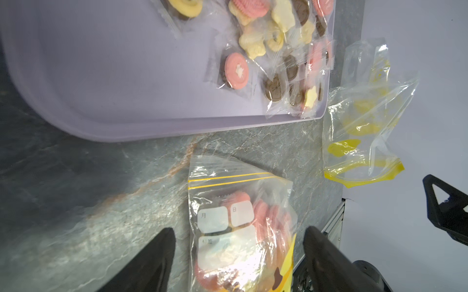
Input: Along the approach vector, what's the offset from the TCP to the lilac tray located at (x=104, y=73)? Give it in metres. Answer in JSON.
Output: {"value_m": 0.040}
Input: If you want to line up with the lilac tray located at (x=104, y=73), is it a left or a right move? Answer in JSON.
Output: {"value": "left"}
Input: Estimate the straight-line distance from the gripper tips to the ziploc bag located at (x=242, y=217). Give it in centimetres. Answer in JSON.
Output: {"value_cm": 6.6}
